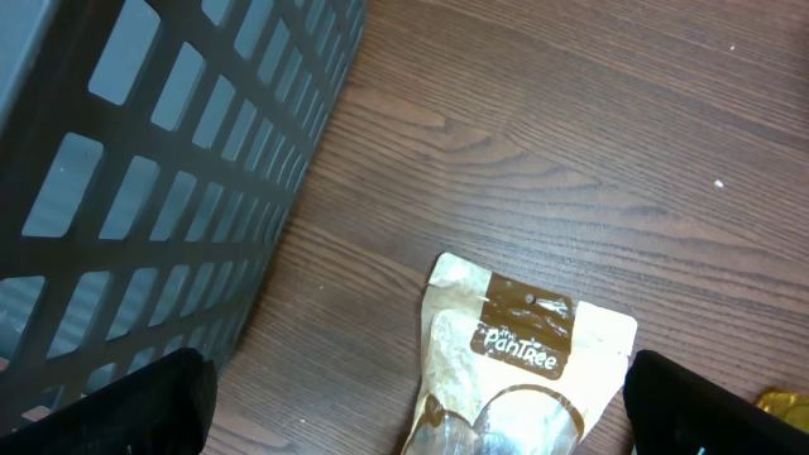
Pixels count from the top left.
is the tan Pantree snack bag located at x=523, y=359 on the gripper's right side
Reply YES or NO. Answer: YES.
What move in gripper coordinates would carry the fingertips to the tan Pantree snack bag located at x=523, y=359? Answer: 0.086 meters right, 0.145 meters down, 0.156 meters forward.
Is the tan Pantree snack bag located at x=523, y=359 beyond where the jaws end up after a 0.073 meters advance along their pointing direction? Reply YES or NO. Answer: YES.
